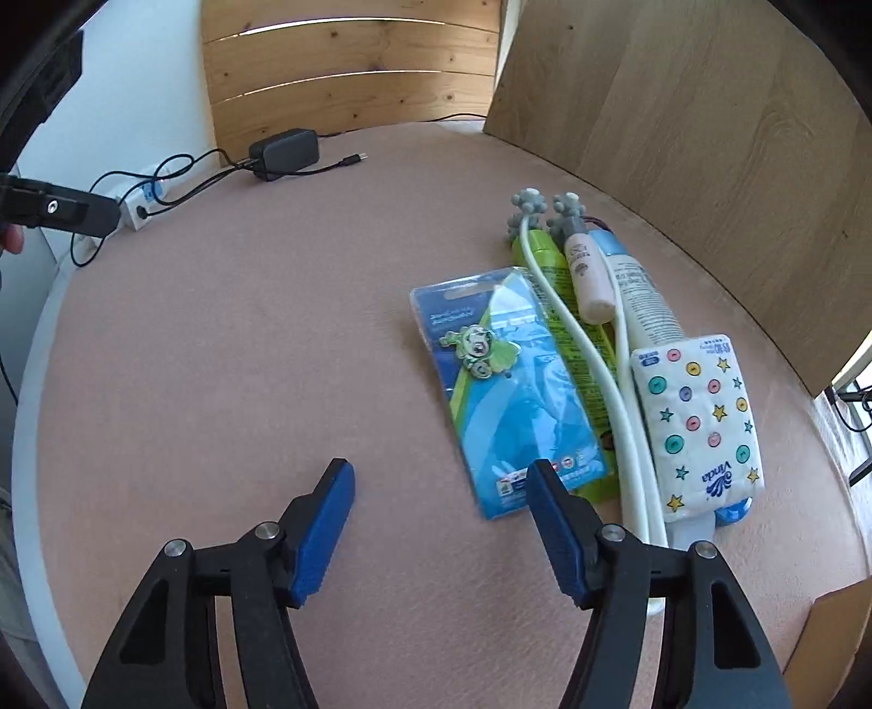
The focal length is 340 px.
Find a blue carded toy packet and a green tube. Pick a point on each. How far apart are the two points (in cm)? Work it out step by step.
Blue carded toy packet: pixel (516, 409), depth ≈ 12.9 cm
Green tube: pixel (552, 262), depth ≈ 17.0 cm
Gap in the image plane ≈ 8.2 cm
Depth gap = 17.0 - 12.9 = 4.1 cm
Distance = √(gap in the image plane² + depth gap²) = √(8.2² + 4.1²) = 9.2 cm
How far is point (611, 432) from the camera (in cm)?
12.8
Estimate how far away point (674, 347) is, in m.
0.116
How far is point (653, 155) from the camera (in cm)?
23.8
